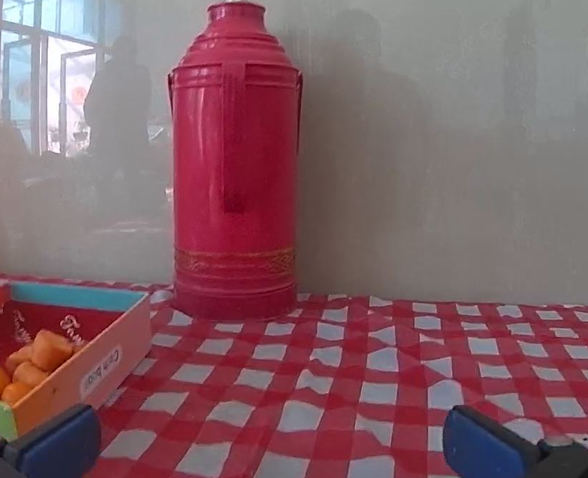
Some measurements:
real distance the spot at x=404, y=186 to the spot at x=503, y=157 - 13.8 cm
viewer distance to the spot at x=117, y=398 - 39.4 cm
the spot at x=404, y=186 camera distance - 67.6 cm
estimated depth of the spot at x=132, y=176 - 73.5 cm
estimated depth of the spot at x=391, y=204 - 68.3 cm
